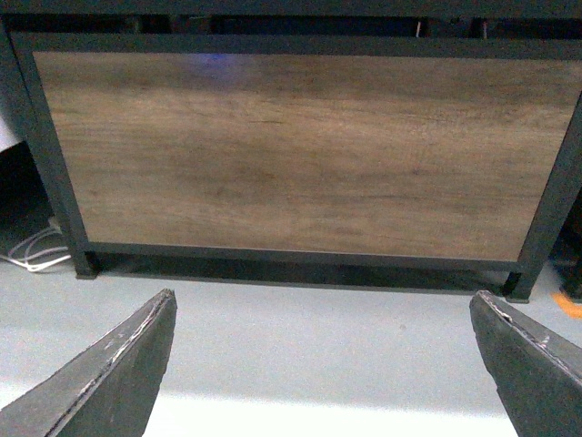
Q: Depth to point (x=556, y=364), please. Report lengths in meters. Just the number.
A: 0.071
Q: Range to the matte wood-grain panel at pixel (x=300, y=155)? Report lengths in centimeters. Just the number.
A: 66.0
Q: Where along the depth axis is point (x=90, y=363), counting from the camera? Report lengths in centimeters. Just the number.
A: 7.0
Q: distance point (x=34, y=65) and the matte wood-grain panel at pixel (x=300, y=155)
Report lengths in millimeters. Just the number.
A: 479
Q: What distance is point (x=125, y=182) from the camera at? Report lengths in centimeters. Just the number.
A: 71.3
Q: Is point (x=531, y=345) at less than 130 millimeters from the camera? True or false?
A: True
